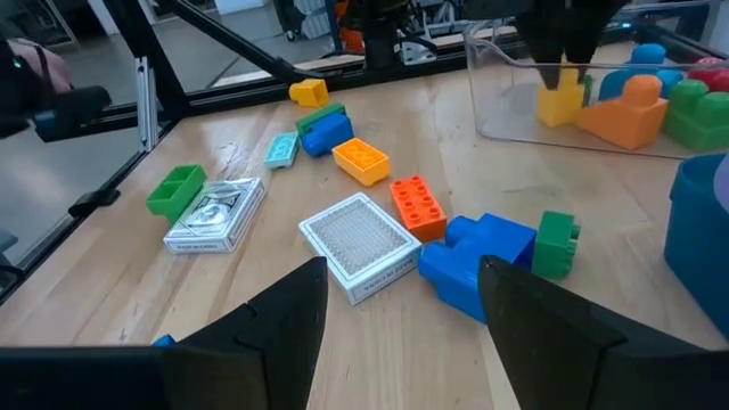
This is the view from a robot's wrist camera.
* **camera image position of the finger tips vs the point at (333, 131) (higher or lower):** lower
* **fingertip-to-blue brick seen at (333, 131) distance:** 0.337 metres
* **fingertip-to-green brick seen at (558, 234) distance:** 0.170 metres
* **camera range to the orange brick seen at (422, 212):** 0.296 metres
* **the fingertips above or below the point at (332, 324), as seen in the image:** above
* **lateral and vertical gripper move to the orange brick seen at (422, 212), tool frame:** 0.034 metres to the right; 0.052 metres down
